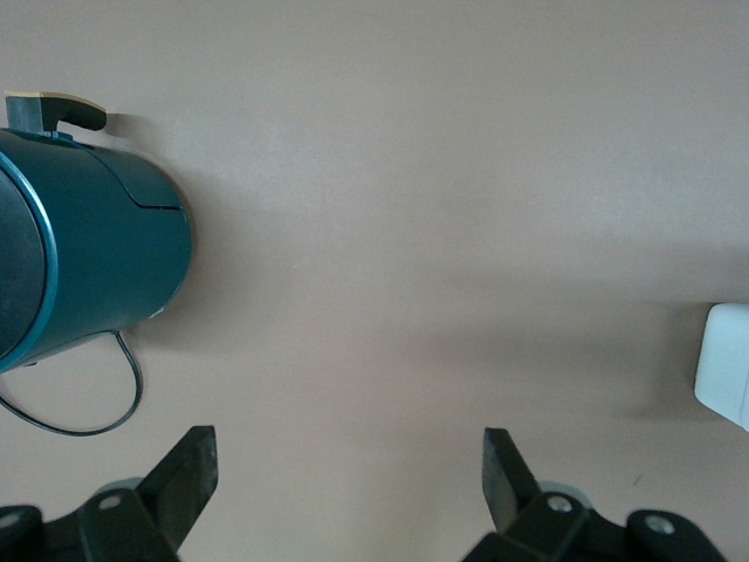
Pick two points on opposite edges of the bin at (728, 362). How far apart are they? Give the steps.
Physical size ≈ 14.1 cm
Opposite edges: (721, 303), (721, 415)
Apparent size = 415 - 303 = 112 px
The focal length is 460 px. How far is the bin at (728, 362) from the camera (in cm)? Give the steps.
Distance = focal length · physical size / apparent size = 460 · 14.1 / 112 = 57.9 cm
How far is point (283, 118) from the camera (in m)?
0.578
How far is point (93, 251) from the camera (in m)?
0.397
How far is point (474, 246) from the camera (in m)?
0.599
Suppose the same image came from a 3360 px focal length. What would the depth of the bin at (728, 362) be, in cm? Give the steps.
Distance = focal length · physical size / apparent size = 3360 · 14.1 / 112 = 423.0 cm
